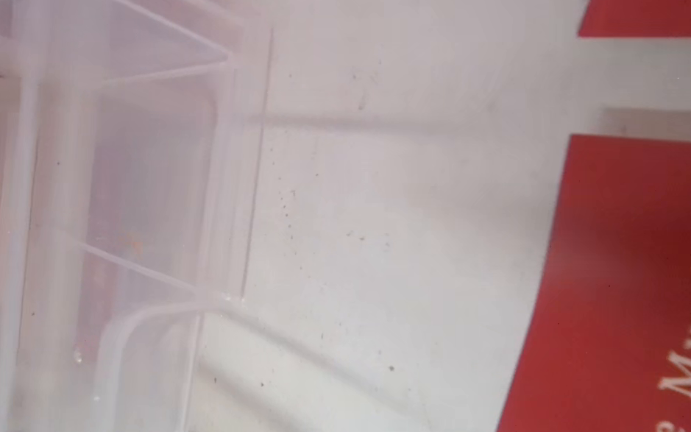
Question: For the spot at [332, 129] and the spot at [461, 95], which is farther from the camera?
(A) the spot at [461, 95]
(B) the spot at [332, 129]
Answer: B

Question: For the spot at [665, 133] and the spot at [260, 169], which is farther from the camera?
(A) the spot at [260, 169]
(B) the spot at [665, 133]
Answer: A

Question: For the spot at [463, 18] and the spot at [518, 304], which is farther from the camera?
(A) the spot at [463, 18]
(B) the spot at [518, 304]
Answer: A

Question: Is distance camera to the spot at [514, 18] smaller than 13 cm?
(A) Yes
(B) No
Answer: B

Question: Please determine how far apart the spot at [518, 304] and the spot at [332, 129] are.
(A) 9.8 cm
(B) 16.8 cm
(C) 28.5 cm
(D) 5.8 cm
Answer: A

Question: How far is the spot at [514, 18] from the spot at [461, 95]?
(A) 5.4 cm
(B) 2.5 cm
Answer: B

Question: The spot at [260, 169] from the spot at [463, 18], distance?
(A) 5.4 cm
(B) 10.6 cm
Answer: B

